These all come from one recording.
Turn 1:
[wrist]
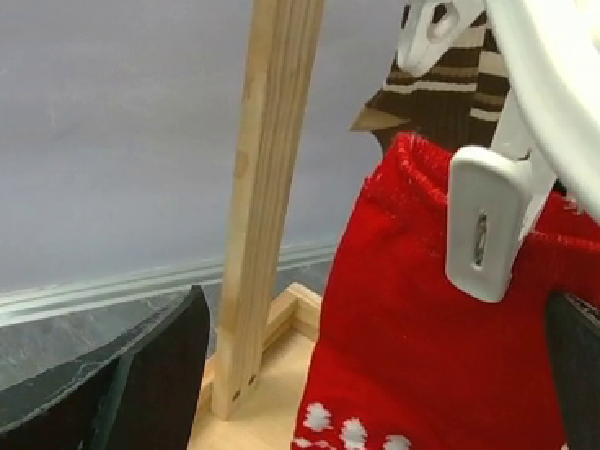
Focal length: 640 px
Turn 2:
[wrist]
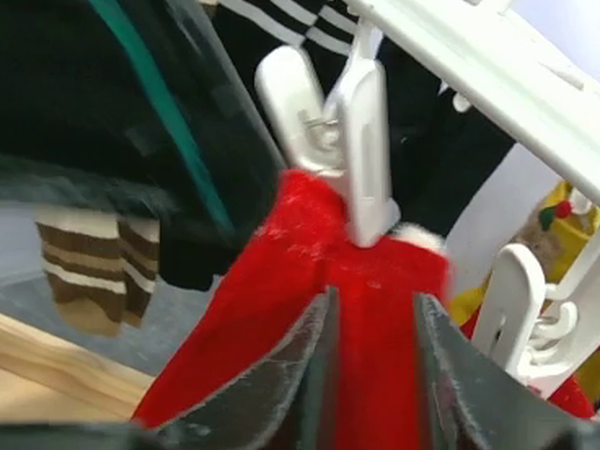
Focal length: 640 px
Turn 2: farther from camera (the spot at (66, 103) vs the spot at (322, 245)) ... The spot at (322, 245).
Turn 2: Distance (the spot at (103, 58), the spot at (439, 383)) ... 7 centimetres.
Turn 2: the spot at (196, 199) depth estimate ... 8 centimetres.
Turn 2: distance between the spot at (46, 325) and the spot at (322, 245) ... 59 centimetres.
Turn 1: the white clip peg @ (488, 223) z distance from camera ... 13 centimetres.
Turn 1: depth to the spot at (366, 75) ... 69 centimetres.
